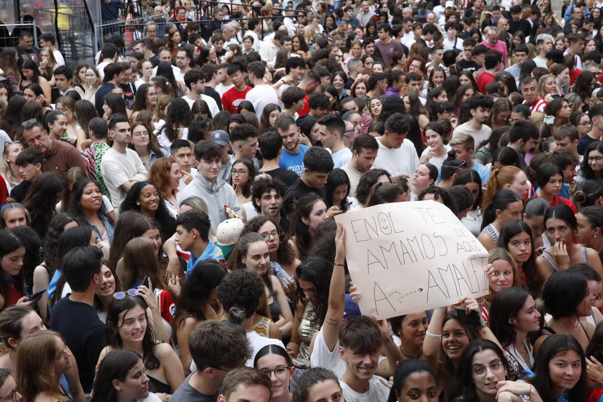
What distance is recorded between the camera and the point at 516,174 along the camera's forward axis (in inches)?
257

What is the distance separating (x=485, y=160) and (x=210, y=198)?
3.41 meters

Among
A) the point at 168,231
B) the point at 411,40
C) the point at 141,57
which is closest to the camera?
the point at 168,231

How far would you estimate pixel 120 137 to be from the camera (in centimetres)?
765

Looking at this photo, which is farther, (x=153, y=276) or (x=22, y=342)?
(x=153, y=276)

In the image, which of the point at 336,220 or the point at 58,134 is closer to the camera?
the point at 336,220

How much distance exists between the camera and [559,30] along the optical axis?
51.8 feet

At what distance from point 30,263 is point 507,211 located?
3.95 meters

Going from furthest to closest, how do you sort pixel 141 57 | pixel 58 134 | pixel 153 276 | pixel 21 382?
pixel 141 57
pixel 58 134
pixel 153 276
pixel 21 382

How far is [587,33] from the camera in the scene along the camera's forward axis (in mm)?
15195

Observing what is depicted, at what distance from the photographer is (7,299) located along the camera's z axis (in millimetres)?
5145

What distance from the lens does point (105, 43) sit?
17891 millimetres

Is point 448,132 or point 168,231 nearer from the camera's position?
point 168,231

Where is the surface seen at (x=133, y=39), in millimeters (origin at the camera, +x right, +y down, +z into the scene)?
(-4637, -4450, 19297)

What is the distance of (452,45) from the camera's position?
16.1 meters

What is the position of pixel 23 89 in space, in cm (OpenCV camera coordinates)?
(-452, -181, 1138)

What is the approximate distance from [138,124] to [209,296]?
13.7 feet

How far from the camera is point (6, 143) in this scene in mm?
8023

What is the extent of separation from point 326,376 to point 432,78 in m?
9.24

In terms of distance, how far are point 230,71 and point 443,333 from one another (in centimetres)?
759

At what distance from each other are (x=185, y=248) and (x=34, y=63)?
731cm

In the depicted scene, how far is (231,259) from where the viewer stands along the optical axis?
17.1 ft

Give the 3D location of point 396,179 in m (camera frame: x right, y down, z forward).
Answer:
(0.84, -0.19, 6.21)
